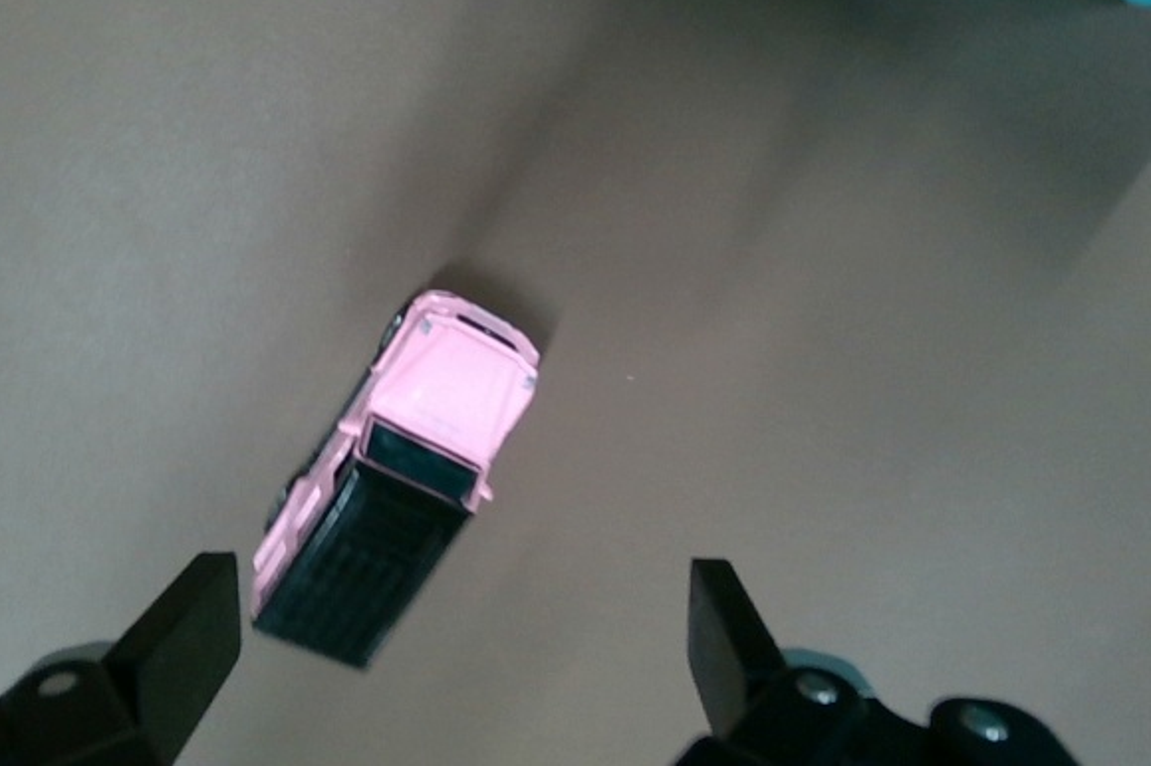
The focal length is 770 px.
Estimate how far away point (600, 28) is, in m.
0.229
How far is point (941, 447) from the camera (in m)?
0.287
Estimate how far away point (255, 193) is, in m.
0.227
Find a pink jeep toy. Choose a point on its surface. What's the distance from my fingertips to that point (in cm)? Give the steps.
Where the fingertips would meet: pixel (470, 572), depth ≈ 16.4 cm
Pink jeep toy: pixel (364, 522), depth ≈ 19.7 cm
Forward = object depth − fingertip depth = 19.7 − 16.4 = 3.3 cm
Right of the fingertips ≈ -2.9 cm
Down from the fingertips ≈ -0.1 cm
Total distance = √(forward² + right² + down²) = √(3.3² + (-2.9)² + (-0.1)²) = 4.4 cm
